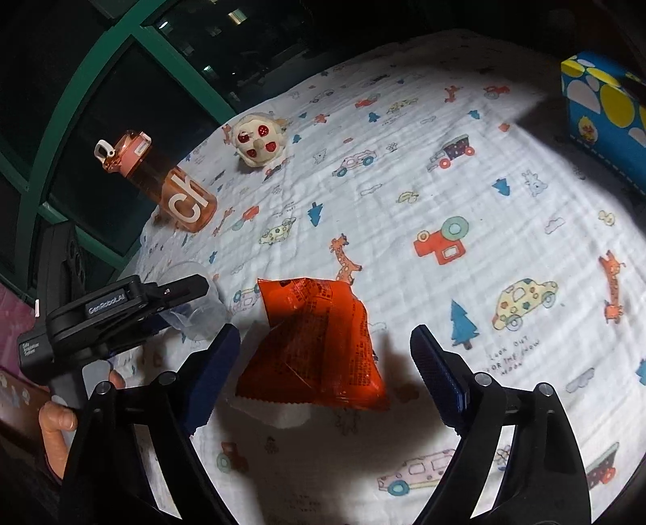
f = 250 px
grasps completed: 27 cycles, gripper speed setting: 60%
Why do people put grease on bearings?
Grease cuts friction and wear between the moving parts and helps keep out dirt and moisture.
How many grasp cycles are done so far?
27 grasp cycles have been completed.
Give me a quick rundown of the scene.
A black gripper is open around a crumpled orange packet on a white cloth printed with cars, trees and giraffes. A clear cup, a brownish bottle and a round cream item with red spots sit further back, with a blue patterned box off to the right. A hand and another black device show at the left, and there's a dark window with a green frame behind.
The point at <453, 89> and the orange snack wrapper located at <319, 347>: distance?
0.347 metres
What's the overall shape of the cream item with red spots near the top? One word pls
Round
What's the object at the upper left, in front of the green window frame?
A translucent brownish-orange bottle
